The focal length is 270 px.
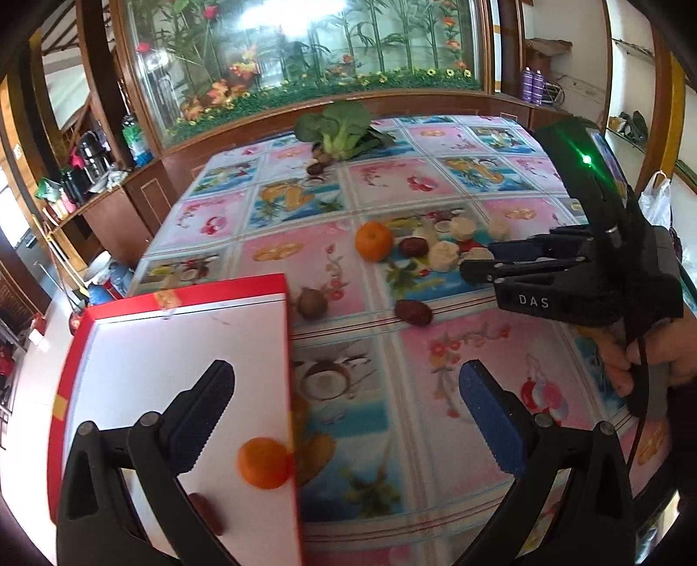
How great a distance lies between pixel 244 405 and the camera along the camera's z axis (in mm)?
154

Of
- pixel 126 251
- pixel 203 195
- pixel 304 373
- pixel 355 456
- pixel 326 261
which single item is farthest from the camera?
pixel 126 251

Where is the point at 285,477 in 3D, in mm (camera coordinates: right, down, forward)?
(-31, 99, 111)

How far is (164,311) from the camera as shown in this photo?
0.208 metres

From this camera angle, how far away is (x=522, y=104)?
90.3cm

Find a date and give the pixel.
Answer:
[204,510]

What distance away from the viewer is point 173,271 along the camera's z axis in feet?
0.861

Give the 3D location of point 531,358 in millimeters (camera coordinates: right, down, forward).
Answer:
(131, 50, 152)

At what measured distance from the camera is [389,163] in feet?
1.209

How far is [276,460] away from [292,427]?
2.0 centimetres

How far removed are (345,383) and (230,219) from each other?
0.267 metres

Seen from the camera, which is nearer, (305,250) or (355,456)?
(355,456)

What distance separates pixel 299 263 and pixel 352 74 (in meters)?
1.178

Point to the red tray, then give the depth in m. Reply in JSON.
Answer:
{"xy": [187, 300], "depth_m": 0.206}

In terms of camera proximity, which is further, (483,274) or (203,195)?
(203,195)

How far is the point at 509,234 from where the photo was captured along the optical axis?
0.235 meters

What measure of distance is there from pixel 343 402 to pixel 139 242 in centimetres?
150.3

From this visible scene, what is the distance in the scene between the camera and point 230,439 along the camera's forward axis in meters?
0.138

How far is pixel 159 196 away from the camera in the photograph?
106.2 centimetres
